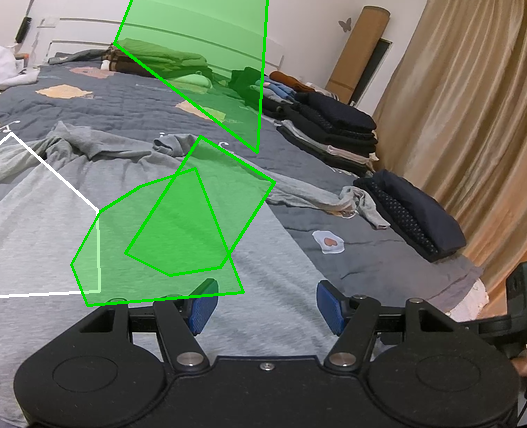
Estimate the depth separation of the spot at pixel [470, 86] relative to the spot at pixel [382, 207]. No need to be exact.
405 mm

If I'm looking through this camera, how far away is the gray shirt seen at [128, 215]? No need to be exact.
292 mm

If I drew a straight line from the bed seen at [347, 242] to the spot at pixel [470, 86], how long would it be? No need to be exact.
1551 mm

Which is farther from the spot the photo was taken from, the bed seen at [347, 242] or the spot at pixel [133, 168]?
The bed seen at [347, 242]

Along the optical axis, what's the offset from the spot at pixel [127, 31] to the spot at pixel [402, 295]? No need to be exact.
-809 mm

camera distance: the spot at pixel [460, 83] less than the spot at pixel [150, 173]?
No

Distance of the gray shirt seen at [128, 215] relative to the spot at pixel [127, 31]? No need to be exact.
1666 mm

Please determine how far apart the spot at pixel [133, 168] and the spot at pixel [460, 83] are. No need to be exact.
1817 mm

